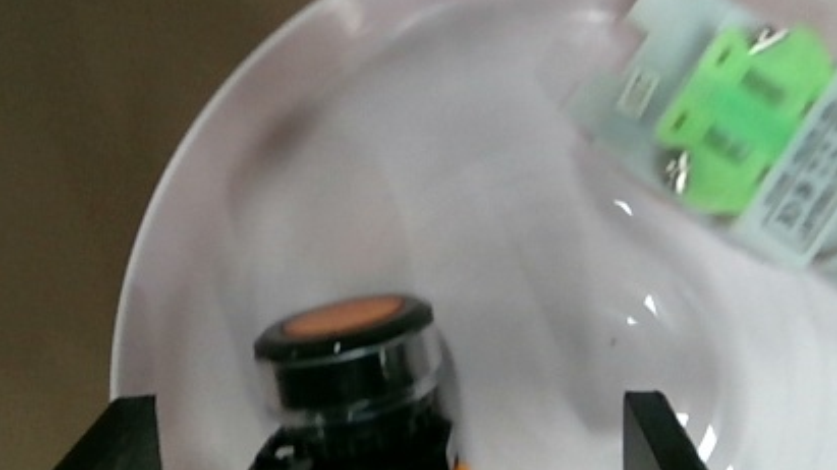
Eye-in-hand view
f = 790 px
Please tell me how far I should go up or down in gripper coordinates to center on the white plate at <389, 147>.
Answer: up: 5.4 cm
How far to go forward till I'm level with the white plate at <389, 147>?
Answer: 0.9 cm
